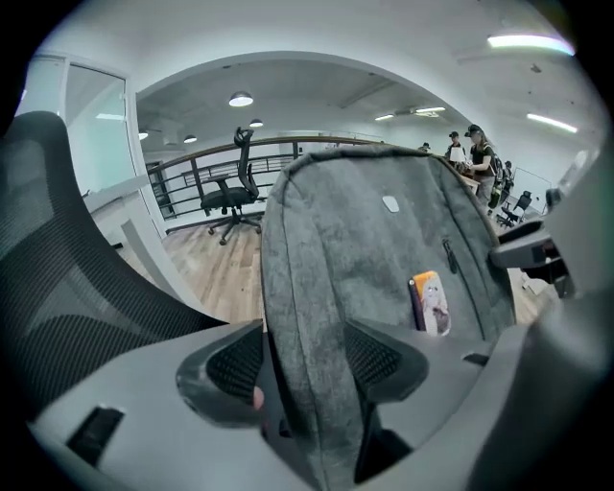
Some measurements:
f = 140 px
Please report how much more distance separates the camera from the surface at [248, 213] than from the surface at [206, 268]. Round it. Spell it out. thirty-one inches
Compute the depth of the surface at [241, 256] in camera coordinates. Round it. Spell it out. forty-eight inches
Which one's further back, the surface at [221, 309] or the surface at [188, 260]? the surface at [188, 260]
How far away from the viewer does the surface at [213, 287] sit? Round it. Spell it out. thirty-seven inches
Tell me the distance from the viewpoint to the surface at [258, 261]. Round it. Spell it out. forty-six inches
